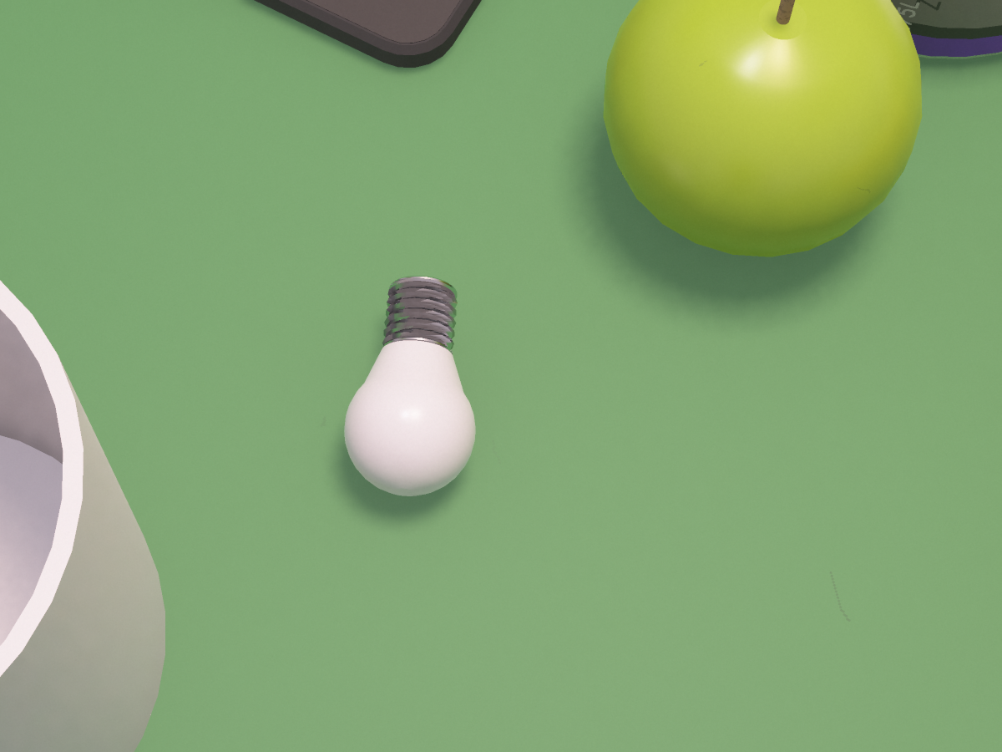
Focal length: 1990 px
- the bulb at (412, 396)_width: 2 cm
